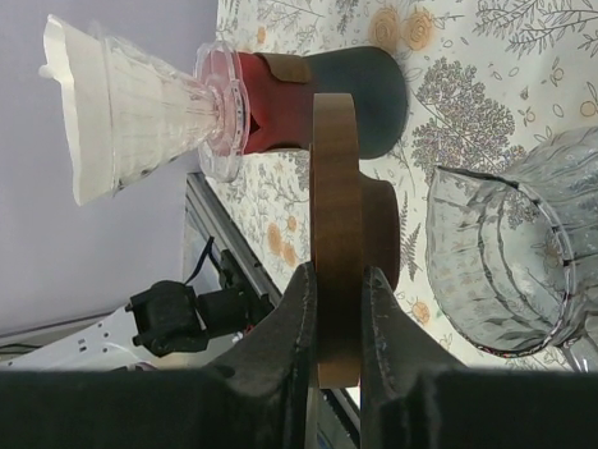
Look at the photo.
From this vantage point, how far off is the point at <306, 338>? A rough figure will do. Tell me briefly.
Its depth is about 9 centimetres.
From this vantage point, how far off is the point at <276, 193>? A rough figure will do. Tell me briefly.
Its depth is about 60 centimetres.
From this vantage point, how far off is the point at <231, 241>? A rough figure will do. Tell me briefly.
Its depth is about 74 centimetres.
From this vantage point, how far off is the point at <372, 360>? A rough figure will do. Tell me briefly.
Its depth is about 8 centimetres.
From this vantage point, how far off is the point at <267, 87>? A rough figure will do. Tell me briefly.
Its depth is about 33 centimetres.
